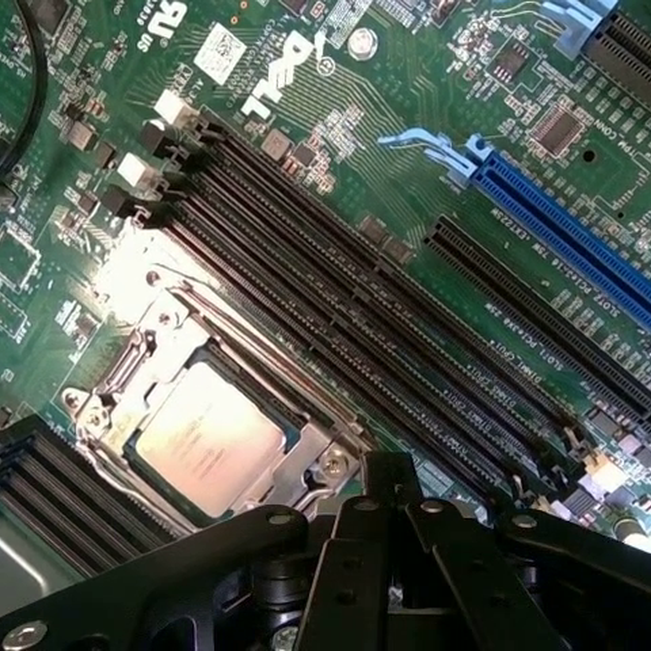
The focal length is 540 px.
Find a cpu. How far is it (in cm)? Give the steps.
Pixel: (205, 441)
Endpoints: (163, 404), (257, 482)
Apparent size = √((257 − 163)² + (482 − 404)²) = 122 px
True size ≈ 3.9 cm
Distance from the camera = focal length × true size ÷ apparent size = 540 × 3.9 ÷ 122 = 17.3 cm
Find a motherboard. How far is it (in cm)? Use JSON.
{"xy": [357, 149], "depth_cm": 14.9}
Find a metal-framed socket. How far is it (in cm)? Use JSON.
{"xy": [130, 356], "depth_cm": 17.3}
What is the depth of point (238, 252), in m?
0.159
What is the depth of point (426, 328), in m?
0.152
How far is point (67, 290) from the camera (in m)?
0.179
